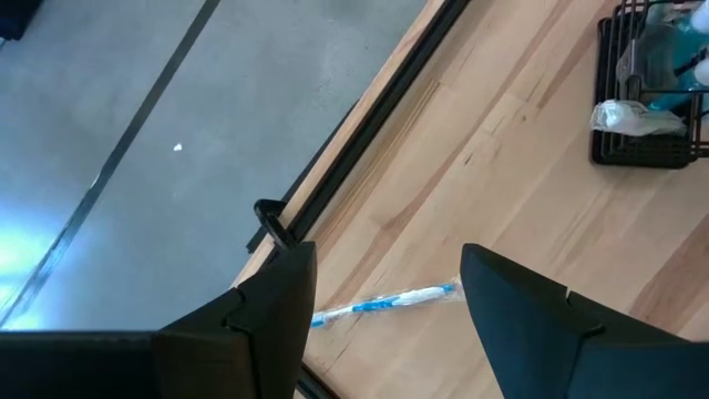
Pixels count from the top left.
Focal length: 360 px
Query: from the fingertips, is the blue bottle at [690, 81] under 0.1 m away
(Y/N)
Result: N
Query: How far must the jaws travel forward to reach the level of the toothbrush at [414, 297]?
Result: 24.6 cm
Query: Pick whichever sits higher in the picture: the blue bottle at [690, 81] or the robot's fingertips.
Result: The blue bottle at [690, 81]
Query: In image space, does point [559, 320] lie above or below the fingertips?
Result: Below
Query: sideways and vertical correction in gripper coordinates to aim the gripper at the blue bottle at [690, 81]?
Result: Right 24.9 cm and up 5.0 cm
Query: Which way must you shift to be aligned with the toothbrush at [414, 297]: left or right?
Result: Right
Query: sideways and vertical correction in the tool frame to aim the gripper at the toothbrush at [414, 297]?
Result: Right 5.4 cm and down 18.2 cm
